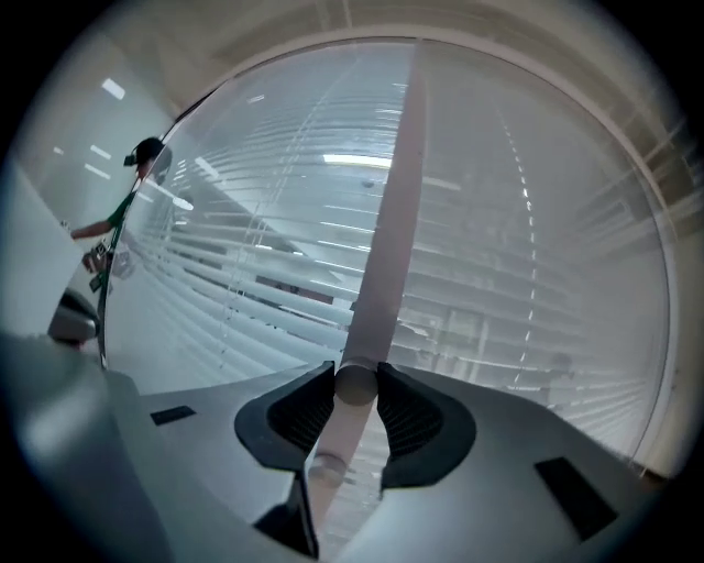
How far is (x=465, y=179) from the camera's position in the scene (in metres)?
0.147

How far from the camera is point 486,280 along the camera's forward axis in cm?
13.0

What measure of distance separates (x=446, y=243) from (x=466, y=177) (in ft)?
0.302

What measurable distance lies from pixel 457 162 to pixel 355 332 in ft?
0.711

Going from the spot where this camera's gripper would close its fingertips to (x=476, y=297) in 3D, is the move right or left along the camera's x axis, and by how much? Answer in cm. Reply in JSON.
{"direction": "right", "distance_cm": 11.8}

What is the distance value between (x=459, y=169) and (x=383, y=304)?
17.6cm

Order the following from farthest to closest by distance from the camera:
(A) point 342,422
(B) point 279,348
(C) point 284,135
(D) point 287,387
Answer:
(C) point 284,135 → (B) point 279,348 → (A) point 342,422 → (D) point 287,387

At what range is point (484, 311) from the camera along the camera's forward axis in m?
0.127

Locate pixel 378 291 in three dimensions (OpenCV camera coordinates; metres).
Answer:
(0.019, 0.009, 0.121)

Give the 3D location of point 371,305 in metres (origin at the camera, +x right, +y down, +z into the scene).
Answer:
(0.013, 0.018, 0.120)

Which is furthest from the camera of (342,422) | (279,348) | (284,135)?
(284,135)

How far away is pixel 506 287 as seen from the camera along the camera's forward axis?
0.414 ft

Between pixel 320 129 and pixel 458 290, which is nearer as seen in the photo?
pixel 458 290

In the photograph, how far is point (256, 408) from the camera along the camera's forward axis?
0.164 ft

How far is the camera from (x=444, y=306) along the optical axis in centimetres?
13.2

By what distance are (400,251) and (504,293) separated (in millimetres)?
112

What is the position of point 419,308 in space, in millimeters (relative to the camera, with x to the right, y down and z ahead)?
(56, 24, 135)

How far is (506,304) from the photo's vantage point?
0.406 feet

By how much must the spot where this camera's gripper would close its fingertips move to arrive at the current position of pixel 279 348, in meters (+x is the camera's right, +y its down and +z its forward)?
(-0.065, 0.014, 0.042)

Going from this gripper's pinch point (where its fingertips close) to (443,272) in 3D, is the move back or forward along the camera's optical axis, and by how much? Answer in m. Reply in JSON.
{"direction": "forward", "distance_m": 0.029}

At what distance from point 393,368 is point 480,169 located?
0.231 metres

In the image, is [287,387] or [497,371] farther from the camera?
[497,371]

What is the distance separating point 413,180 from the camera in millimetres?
136

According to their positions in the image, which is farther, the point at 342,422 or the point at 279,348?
the point at 279,348

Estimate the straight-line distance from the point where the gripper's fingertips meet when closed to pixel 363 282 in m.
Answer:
0.056

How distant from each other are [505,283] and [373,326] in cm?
13.5

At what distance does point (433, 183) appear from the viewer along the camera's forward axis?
149 mm
